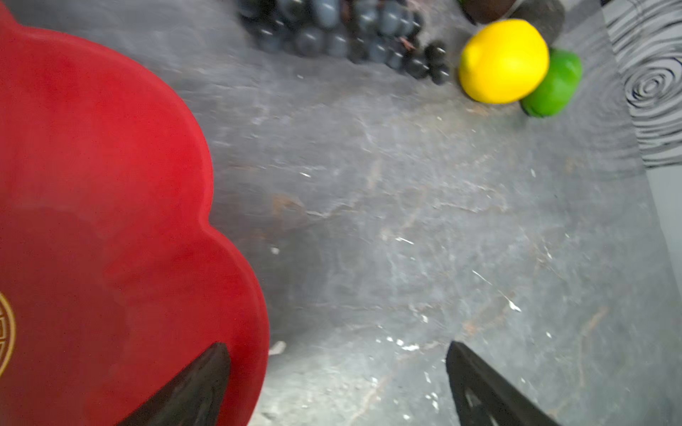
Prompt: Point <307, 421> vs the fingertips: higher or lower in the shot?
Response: lower

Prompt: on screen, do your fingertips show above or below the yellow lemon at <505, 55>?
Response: below

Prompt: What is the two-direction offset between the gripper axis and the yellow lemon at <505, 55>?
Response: 0.146 m right, 0.111 m up

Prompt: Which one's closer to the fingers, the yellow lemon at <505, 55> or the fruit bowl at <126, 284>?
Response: fruit bowl

